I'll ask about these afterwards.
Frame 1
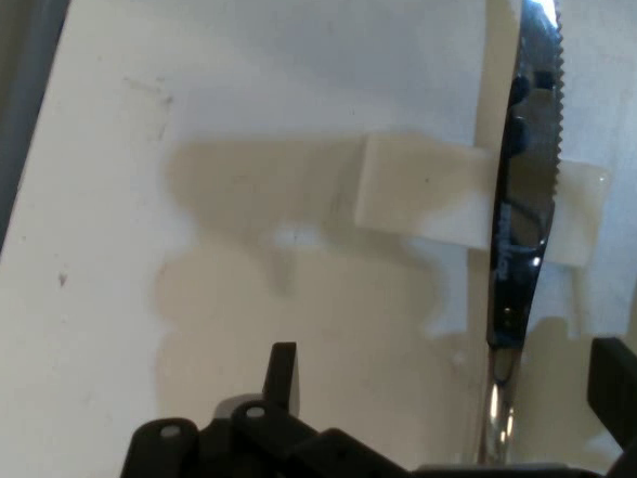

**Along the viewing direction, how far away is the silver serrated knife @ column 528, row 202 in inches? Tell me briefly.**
Approximately 8.1 inches.

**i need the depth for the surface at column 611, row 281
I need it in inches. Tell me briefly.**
Close to 8.6 inches.

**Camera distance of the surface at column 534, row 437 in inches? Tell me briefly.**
About 8.9 inches from the camera.

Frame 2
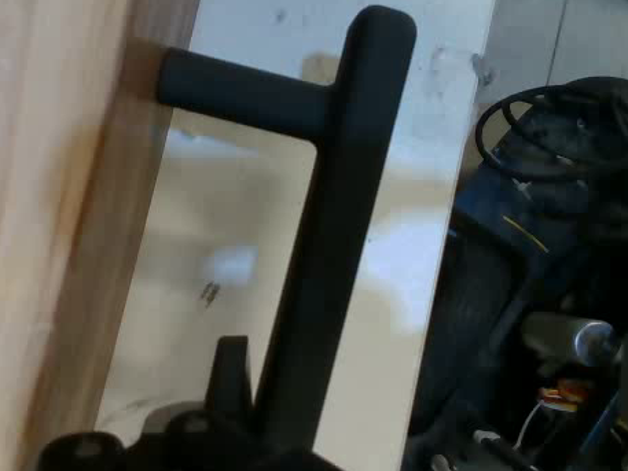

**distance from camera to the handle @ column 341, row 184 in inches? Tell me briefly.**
It's 7.1 inches away.

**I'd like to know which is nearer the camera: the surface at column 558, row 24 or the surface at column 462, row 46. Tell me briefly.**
The surface at column 462, row 46.

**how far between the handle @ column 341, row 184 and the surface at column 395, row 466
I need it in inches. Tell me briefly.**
They're about 4.7 inches apart.

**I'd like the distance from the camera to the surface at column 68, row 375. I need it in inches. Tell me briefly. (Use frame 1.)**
Close to 10.0 inches.

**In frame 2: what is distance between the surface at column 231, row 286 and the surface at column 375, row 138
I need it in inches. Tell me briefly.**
3.7 inches or so.

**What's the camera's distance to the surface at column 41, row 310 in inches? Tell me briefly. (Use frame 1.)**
Looks like 10.0 inches.

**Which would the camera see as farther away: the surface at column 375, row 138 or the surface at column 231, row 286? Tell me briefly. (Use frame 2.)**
Looks like the surface at column 231, row 286.

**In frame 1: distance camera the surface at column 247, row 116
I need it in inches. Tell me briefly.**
It's 9.2 inches away.

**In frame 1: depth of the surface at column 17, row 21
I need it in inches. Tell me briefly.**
It's 9.8 inches away.

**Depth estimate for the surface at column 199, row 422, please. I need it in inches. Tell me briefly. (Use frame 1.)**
Approximately 9.7 inches.

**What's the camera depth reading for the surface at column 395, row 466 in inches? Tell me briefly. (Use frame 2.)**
I'd say 10.4 inches.

